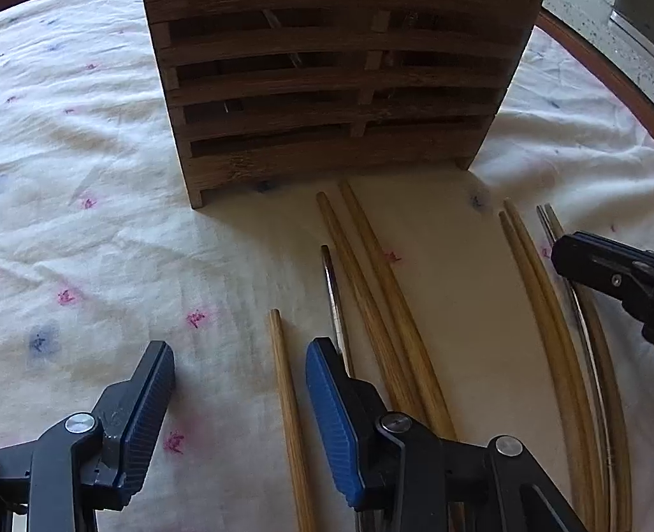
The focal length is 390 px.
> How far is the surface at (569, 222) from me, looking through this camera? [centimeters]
18.7 centimeters
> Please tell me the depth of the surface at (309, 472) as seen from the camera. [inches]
4.3 inches
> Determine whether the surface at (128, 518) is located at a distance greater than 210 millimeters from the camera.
no
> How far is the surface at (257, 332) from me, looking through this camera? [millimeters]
130 millimeters
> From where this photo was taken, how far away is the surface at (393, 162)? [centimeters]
18.3 centimeters
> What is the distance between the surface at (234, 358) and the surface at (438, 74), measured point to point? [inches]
5.0 inches
